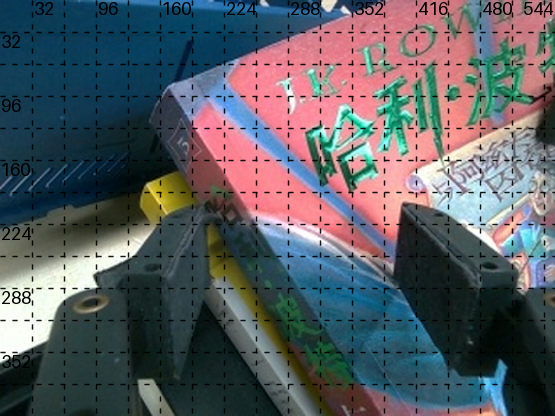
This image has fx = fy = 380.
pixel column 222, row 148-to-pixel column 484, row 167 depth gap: 4.6 cm
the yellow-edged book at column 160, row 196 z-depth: 10.5 cm
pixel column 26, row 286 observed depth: 13.6 cm
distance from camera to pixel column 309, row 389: 11.9 cm
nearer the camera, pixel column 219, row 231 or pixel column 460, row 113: pixel column 219, row 231
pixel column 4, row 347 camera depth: 12.3 cm
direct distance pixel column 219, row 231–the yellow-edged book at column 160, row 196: 2.0 cm
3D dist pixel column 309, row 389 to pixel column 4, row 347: 10.3 cm
